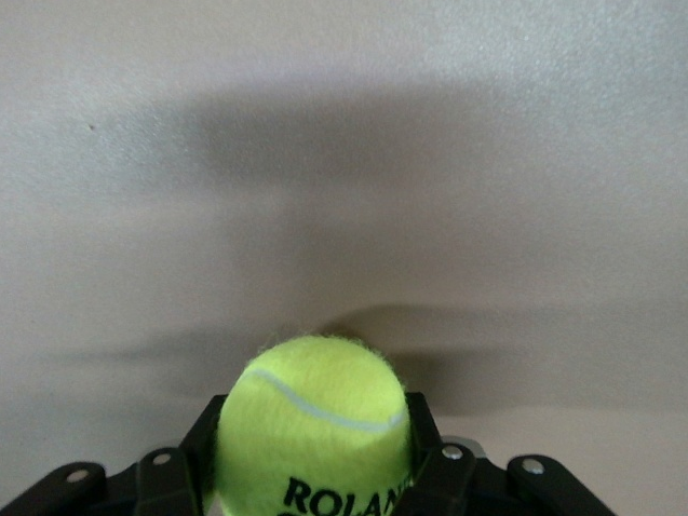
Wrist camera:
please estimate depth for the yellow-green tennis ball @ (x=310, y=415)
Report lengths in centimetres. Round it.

11 cm.

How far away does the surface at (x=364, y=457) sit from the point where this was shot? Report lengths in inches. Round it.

4 in.

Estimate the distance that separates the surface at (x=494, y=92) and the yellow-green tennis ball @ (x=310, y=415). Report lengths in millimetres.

108 mm.

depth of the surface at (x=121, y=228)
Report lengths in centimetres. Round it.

16 cm.

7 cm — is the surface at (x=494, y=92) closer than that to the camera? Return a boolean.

False

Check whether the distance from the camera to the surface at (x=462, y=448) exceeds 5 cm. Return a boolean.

True

